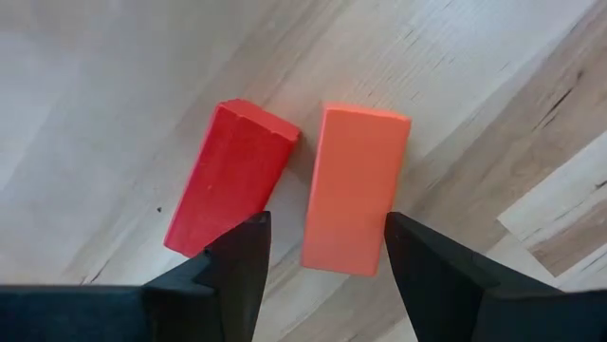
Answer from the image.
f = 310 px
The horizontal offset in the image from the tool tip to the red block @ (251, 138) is 3 cm left.
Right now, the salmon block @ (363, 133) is 3 cm from the gripper tips.
